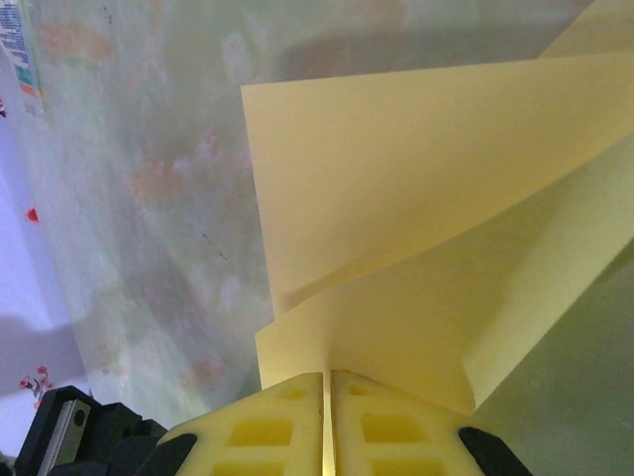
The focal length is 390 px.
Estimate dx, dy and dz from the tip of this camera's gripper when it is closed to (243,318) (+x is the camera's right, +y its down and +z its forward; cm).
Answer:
(-3.1, -0.6, 5.5)

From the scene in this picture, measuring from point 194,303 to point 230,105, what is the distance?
0.326 feet

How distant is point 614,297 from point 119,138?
0.723ft

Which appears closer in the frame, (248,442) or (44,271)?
(248,442)

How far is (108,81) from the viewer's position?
0.196m

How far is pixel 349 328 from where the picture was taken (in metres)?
0.092

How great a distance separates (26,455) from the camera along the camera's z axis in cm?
13.5

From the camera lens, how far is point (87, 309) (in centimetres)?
41.8

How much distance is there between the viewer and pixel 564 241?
6.0 cm

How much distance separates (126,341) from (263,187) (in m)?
0.261

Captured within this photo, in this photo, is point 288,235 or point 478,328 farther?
point 288,235

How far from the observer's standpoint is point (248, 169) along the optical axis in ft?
0.393

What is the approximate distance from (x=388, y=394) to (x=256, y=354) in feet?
0.267

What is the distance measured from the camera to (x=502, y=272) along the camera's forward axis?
6.7 cm

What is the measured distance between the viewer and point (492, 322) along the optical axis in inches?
2.80

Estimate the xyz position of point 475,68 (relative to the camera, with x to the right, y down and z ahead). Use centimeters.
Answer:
(2.6, -2.8, 6.3)

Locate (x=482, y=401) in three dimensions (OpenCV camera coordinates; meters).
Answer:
(0.033, 0.033, 0.077)

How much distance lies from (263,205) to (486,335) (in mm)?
71

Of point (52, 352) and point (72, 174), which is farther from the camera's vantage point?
point (52, 352)

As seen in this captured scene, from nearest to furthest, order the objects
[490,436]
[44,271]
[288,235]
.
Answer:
[490,436]
[288,235]
[44,271]

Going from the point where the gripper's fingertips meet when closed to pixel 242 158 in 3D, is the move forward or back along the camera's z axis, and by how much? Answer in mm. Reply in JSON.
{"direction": "forward", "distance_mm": 28}

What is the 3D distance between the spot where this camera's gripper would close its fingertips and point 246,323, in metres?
0.061

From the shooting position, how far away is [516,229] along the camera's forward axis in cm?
6.4

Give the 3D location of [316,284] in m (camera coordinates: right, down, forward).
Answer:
(-0.001, 0.012, 0.106)

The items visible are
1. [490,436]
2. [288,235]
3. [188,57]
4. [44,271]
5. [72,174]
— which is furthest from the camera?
[44,271]

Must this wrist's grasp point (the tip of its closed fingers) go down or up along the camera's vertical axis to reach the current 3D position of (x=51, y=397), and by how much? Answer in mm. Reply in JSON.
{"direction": "down", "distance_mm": 25}

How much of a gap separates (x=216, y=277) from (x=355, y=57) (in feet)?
0.344
